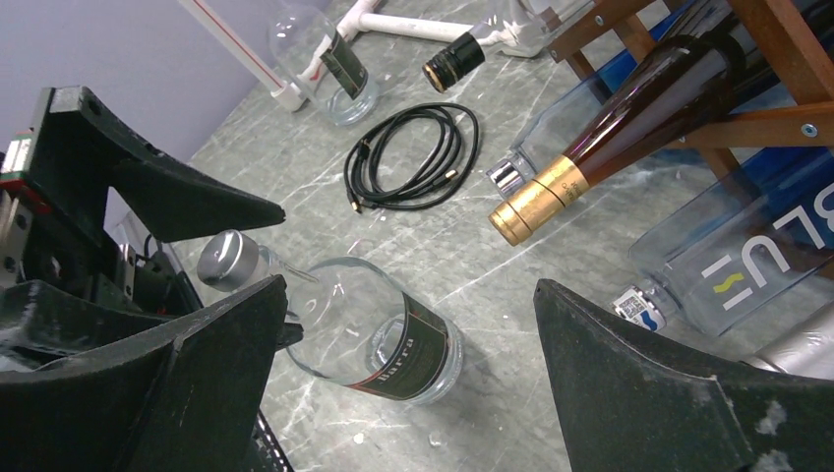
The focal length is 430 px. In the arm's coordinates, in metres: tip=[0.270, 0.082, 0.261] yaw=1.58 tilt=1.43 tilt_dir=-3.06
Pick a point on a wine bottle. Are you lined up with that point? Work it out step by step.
Wine bottle: pixel (704, 71)
Going straight down, the gripper lands at: (556, 402)
Offset right in the picture ≈ 0.139 m
Offset up in the picture ≈ 0.146 m
Picture right, in the arm's axes = (cos(yaw), sin(yaw)) = (cos(1.58), sin(1.58)) = (-0.009, 1.000)
Picture up, in the arm's axes = (-sin(yaw), cos(yaw)) = (-1.000, -0.009)
Move = offset right · picture right + offset up · picture up = 0.139 · (-0.009, 1.000) + 0.146 · (-1.000, -0.009) = (-0.147, 0.138) m
Target = tip + move = (0.270, 0.082) + (-0.147, 0.138) = (0.123, 0.220) m
Distance to move = √((-0.147)² + 0.138²) = 0.202 m
Lined up (within 0.02 m)? 0.202 ≥ 0.02, so no
